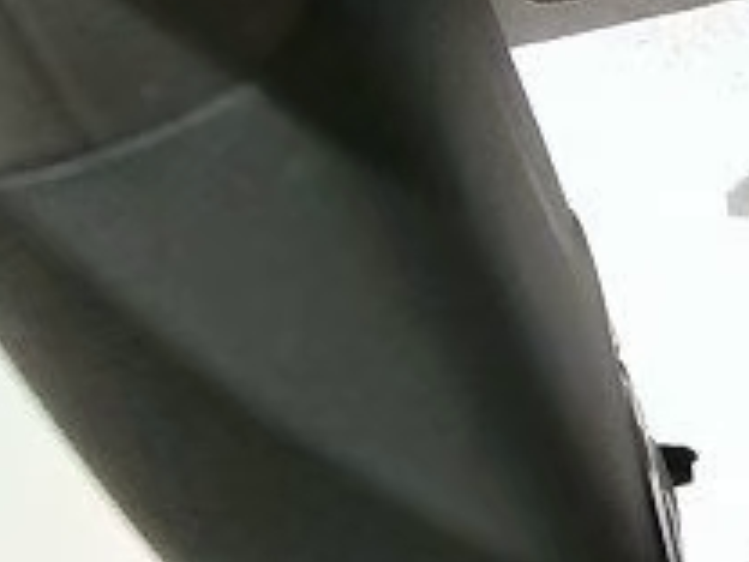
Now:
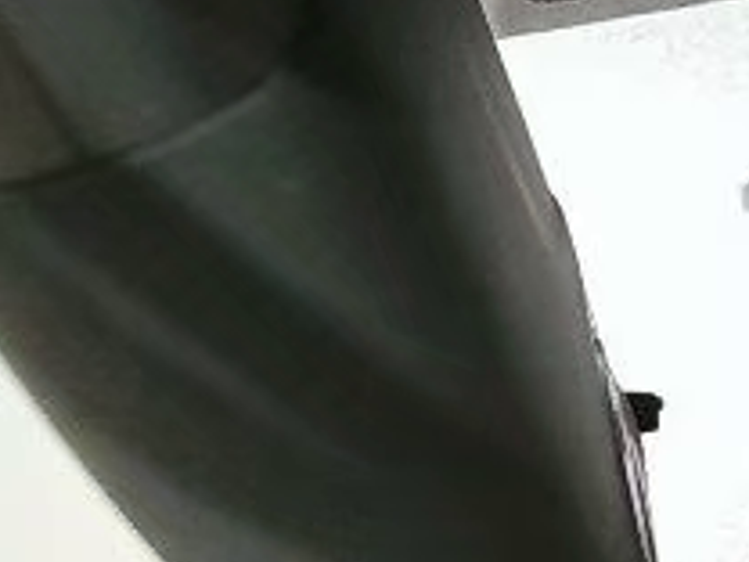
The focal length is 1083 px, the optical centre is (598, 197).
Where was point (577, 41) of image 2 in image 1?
[579, 45]
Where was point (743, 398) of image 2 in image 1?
out of view
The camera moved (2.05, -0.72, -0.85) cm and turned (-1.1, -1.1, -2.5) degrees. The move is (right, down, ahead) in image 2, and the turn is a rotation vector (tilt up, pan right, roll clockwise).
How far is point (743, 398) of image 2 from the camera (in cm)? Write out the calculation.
In image 1: out of view, so can't triangulate
Estimated depth ≈ 64.5 cm
